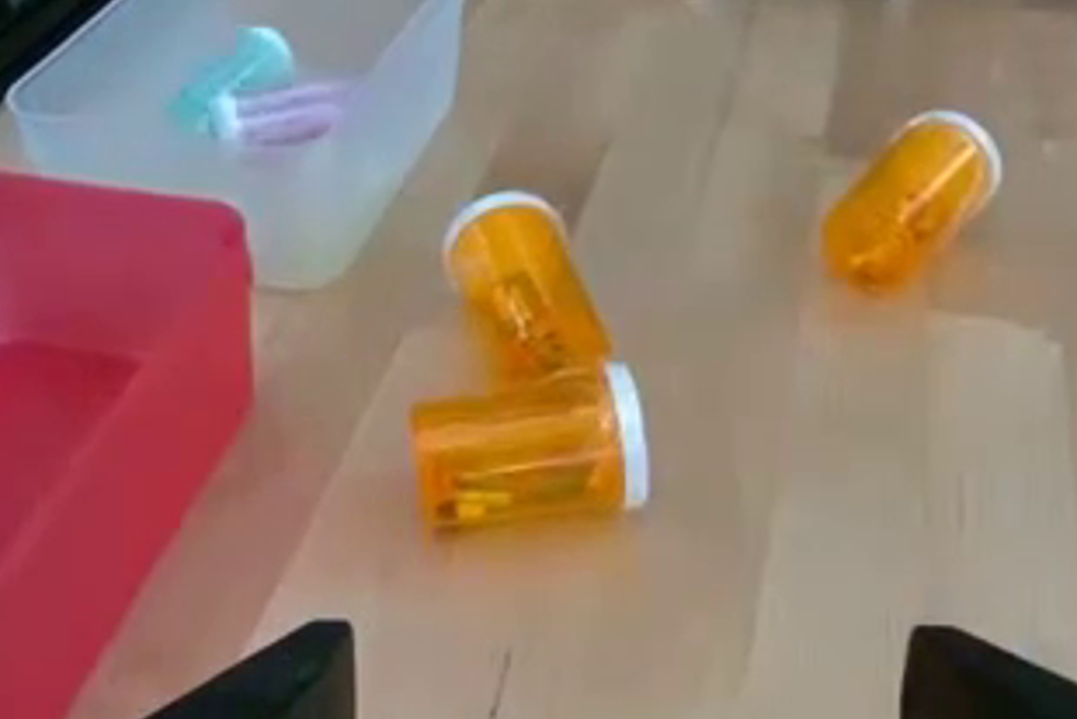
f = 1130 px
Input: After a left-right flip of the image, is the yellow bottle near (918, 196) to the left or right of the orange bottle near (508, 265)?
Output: Left.
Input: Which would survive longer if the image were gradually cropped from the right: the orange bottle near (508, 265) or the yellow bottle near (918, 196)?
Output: The orange bottle.
